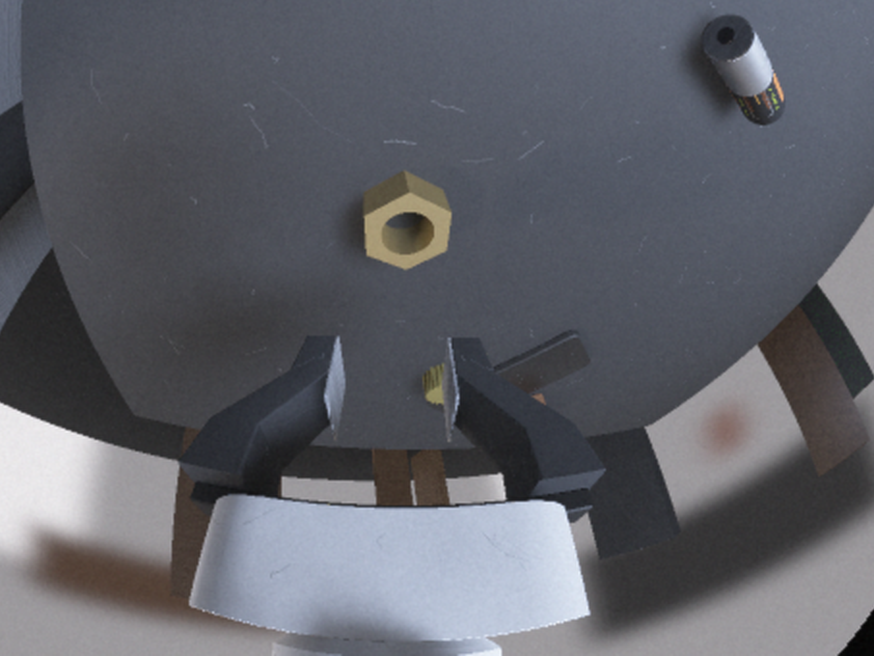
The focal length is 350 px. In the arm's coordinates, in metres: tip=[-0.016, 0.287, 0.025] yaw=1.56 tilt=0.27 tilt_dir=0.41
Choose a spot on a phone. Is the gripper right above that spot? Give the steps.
Phone: pixel (543, 363)
Spot straight below the gripper: (380, 242)
Gap right in the picture ≈ 0.139 m
Gap up in the picture ≈ -0.157 m
Picture right, in the arm's axes = (cos(yaw), sin(yaw)) = (cos(1.56), sin(1.56)) = (0.011, 1.000)
Picture up, in the arm's axes = (-sin(yaw), cos(yaw)) = (-1.000, 0.011)
Move = gap right × picture right + gap up × picture up = 0.139 × (0.011, 1.000) + (-0.157) × (-1.000, 0.011) = (0.159, 0.137) m
New position = tip + move = (-0.016, 0.287) + (0.159, 0.137) = (0.143, 0.424) m
Distance to move = √(0.159² + 0.137²) = 0.210 m
Lined up (within 0.02 m)? 0.210 ≥ 0.02, so no
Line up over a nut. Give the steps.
Nut: pixel (413, 238)
Spot straight below the gripper: (380, 242)
Gap right in the picture ≈ 0.017 m
Gap up in the picture ≈ -0.008 m
Picture right, in the arm's axes = (cos(yaw), sin(yaw)) = (cos(1.56), sin(1.56)) = (0.011, 1.000)
Picture up, in the arm's axes = (-sin(yaw), cos(yaw)) = (-1.000, 0.011)
Move = gap right × picture right + gap up × picture up = 0.017 × (0.011, 1.000) + (-0.008) × (-1.000, 0.011) = (0.008, 0.017) m
New position = tip + move = (-0.016, 0.287) + (0.008, 0.017) = (-0.008, 0.304) m
Distance to move = √(0.008² + 0.017²) = 0.019 m
Lined up already (within 0.02 m)? 0.019 < 0.02, so yes
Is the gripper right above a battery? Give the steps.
Battery: pixel (739, 74)
Spot straight below the gripper: (380, 242)
Gap right in the picture ≈ 0.172 m
Gap up in the picture ≈ 0.109 m
Picture right, in the arm's axes = (cos(yaw), sin(yaw)) = (cos(1.56), sin(1.56)) = (0.011, 1.000)
Picture up, in the arm's axes = (-sin(yaw), cos(yaw)) = (-1.000, 0.011)
Move = gap right × picture right + gap up × picture up = 0.172 × (0.011, 1.000) + 0.109 × (-1.000, 0.011) = (-0.107, 0.173) m
New position = tip + move = (-0.016, 0.287) + (-0.107, 0.173) = (-0.123, 0.460) m
Distance to move = √((-0.107)² + 0.173²) = 0.203 m
Lined up (within 0.02 m)? 0.203 ≥ 0.02, so no
